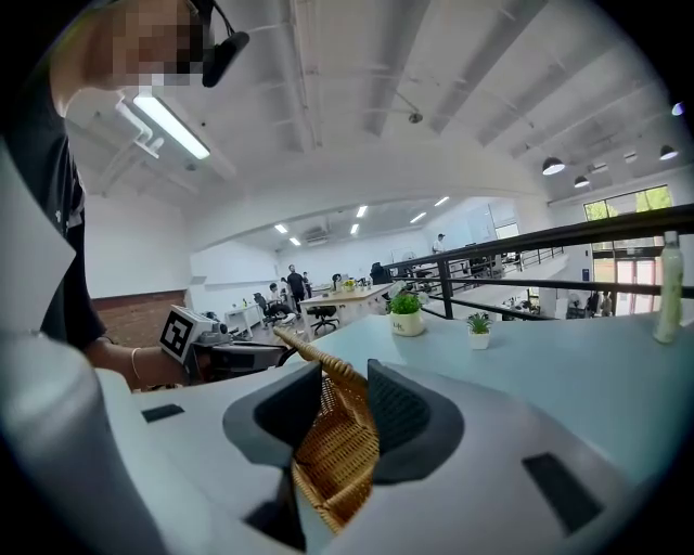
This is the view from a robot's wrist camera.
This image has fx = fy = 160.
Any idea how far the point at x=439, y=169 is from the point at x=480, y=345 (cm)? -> roughly 366.9 cm
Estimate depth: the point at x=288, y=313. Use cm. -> I'd say 455.9 cm.
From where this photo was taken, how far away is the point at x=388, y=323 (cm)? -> The camera is 69.2 cm from the point at x=388, y=323.
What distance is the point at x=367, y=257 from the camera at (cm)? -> Looks like 507.2 cm.
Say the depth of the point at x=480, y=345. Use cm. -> Maybe 31.9 cm.
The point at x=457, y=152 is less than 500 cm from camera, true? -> yes
